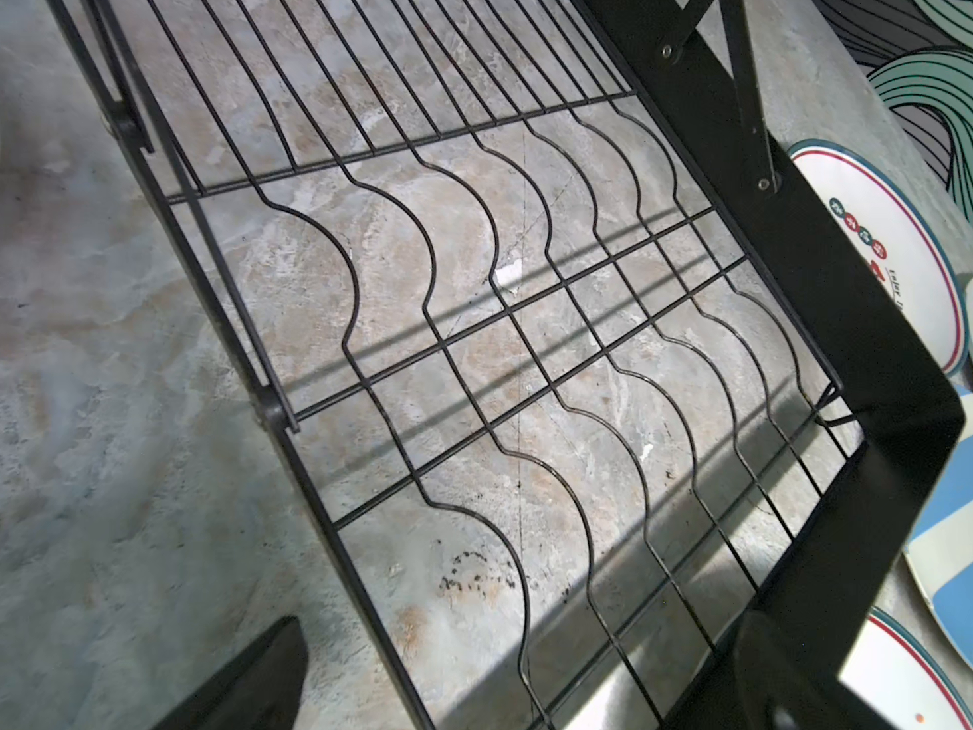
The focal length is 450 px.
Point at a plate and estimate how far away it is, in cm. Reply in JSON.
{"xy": [891, 237], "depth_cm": 39.4}
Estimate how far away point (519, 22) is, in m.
0.288
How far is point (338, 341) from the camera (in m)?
0.185
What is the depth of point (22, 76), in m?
0.178
